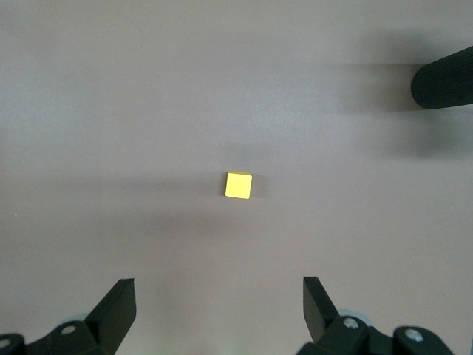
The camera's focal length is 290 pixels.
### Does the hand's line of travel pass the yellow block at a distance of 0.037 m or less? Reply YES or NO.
YES

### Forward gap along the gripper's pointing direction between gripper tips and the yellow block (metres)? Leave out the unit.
0.428

